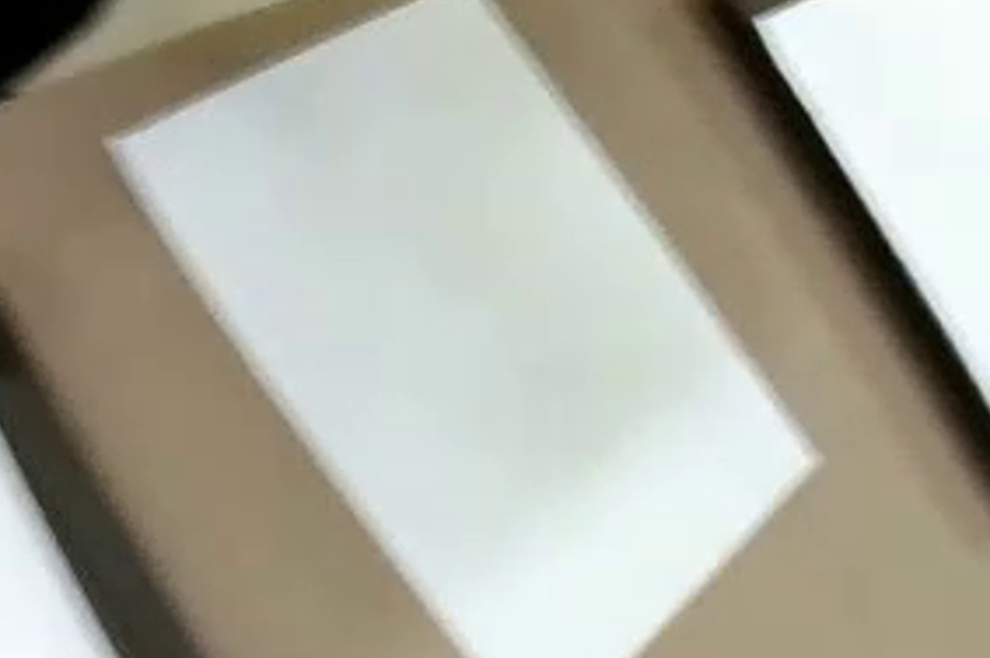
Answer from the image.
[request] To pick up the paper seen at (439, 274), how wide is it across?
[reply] ~0.293 m
